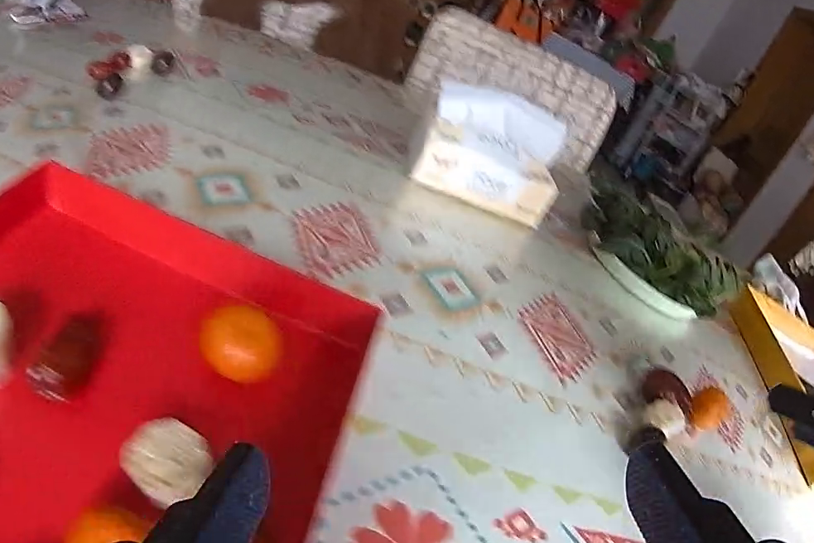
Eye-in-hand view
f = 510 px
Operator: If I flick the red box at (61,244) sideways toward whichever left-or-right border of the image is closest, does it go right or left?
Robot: Left.
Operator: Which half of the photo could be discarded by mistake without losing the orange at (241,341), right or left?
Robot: Right.
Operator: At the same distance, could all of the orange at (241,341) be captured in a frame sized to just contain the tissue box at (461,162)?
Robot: Yes.
